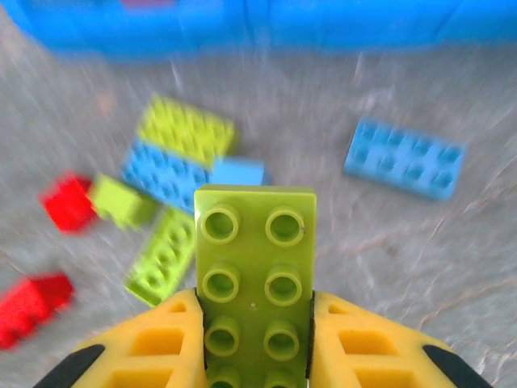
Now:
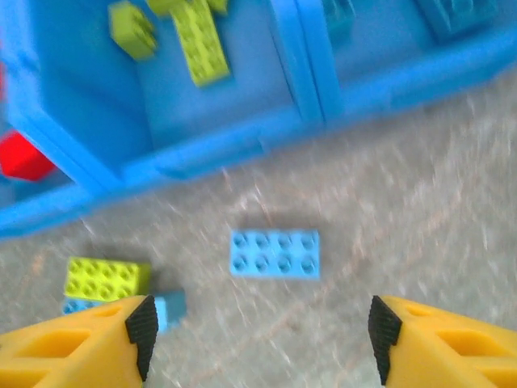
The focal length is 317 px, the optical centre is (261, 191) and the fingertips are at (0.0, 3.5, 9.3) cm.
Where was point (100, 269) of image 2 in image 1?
[188, 118]
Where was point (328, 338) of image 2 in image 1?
[426, 272]
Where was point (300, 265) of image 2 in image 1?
[429, 179]
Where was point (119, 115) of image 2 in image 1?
out of view
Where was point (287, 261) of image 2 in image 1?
[421, 168]
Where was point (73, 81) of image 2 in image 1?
out of view
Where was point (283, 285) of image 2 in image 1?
[390, 201]
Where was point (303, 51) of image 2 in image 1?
out of view
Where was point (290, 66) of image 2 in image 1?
out of view
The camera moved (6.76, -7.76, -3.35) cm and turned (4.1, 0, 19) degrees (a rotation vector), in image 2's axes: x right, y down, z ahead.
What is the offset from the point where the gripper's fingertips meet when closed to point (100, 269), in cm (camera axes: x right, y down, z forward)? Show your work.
Same point in image 1: (188, 118)
Lens distortion: small
With the camera's turn undone = (188, 118) rotated by (-4.1, 0, -19) degrees = (173, 168)
Disparity in y = 168 − 269 = -101 px
Pixels from centre = 168 − 191 = -23 px
Depth = (focal length × move down − pixels from centre × move ahead) ÷ disparity = (317 × (-7.76) − (-23) × (-3.35)) ÷ (-101) = (-2459.92 − 77.05) ÷ (-101) = -2536.97 ÷ (-101) = 25.1 cm
Right of the camera ≈ -12.9 cm
Down from the camera ≈ 6.3 cm
Offset = (right, down, depth) − fingertips = (-12.9, 6.3, 25.1) − (0.0, 3.5, 9.3) = (-12.9, 2.8, 15.8) cm
Would the fingertips close on that exact spot? no
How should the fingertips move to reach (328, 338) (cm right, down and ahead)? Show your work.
Same point in image 1: (426, 272)
Lens distortion: small
With the camera's turn undone = (426, 272) rotated by (-4.1, 0, -19) degrees = (450, 237)
Disparity in x = 450 − 328 = 122 px
Pixels from centre = 450 − 261 = 189 px
Depth = (focal length × move right − pixels from centre × move ahead) ÷ disparity = (317 × 6.76 − 189 × (-3.35)) ÷ 122 = (2142.92 − (-633.15)) ÷ 122 = 2776.07 ÷ 122 = 22.8 cm
Right of the camera = (x − centre x) × depth ÷ focal length = (328 − 261) × 22.8 ÷ 317 = 4.8 cm
Down from the camera = (y − centre y) × depth ÷ focal length = (338 − 191) × 22.8 ÷ 317 = 10.6 cm
Offset = (right, down, depth) − fingertips = (4.8, 10.6, 22.8) − (0.0, 3.5, 9.3) = (4.8, 7.1, 13.5) cm
Would the fingertips close on that exact spot? no
